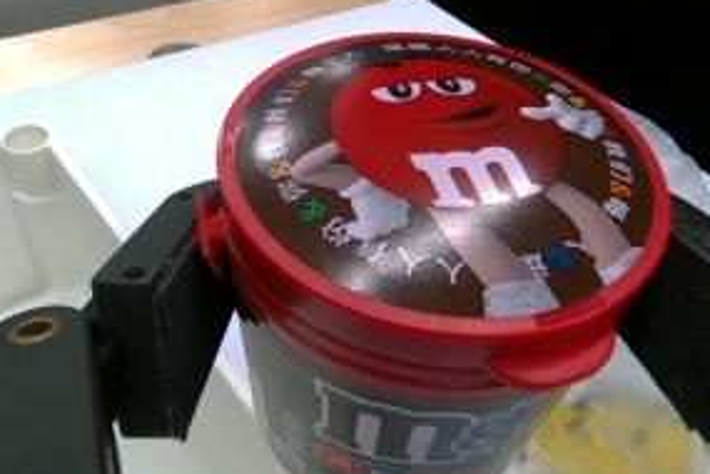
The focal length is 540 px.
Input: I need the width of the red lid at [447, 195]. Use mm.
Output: 62
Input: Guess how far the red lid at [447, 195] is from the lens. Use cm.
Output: 7.5
